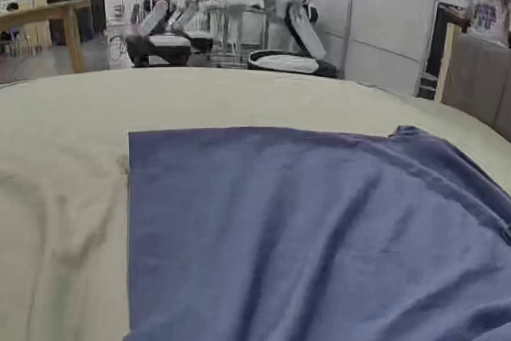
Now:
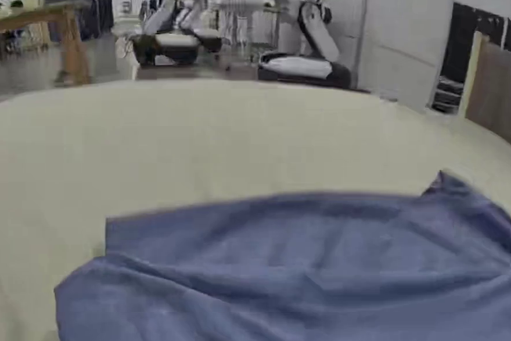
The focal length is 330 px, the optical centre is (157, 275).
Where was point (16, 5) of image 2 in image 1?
[12, 7]
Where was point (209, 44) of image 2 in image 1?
[201, 45]
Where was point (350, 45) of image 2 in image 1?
[336, 44]
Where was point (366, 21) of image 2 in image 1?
[352, 21]
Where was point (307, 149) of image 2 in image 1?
[283, 112]
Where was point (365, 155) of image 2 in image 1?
[334, 117]
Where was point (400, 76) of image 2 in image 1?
[384, 72]
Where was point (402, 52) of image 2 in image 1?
[386, 49]
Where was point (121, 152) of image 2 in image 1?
[128, 112]
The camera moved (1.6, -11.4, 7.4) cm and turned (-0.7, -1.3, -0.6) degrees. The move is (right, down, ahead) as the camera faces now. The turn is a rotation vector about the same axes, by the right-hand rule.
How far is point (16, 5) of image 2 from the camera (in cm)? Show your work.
Same point in image 1: (12, 7)
Lens distortion: too large to triangulate
Estimated depth ≈ 407.5 cm
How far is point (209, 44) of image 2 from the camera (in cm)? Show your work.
Same point in image 1: (201, 45)
Lens distortion: too large to triangulate
Estimated depth ≈ 371.0 cm
